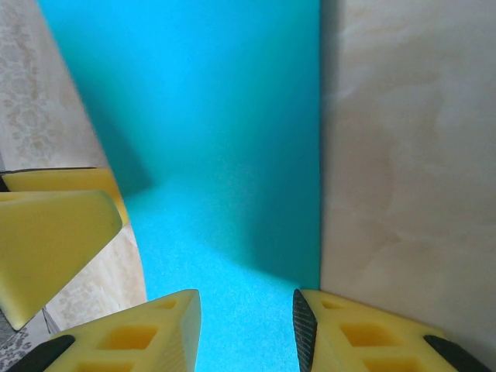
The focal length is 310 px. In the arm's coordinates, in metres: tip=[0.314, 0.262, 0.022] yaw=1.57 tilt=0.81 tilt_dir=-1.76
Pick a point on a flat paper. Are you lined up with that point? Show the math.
Flat paper: at (217, 139)
Where the gripper would land if lowered vertically: (273, 289)
Gap right in the picture ≈ -0.022 m
Gap up in the picture ≈ 0.047 m
Picture right, in the arm's axes = (cos(yaw), sin(yaw)) = (cos(1.57), sin(1.57)) = (0.001, 1.000)
Picture up, in the arm's axes = (-sin(yaw), cos(yaw)) = (-1.000, 0.001)
Move = gap right × picture right + gap up × picture up = -0.022 × (0.001, 1.000) + 0.047 × (-1.000, 0.001) = (-0.047, -0.022) m
Goal = tip + move = (0.314, 0.262) + (-0.047, -0.022) = (0.267, 0.240) m
Distance to move = √((-0.047)² + (-0.022)²) = 0.052 m
Lined up (within 0.02 m)? 0.052 ≥ 0.02, so no
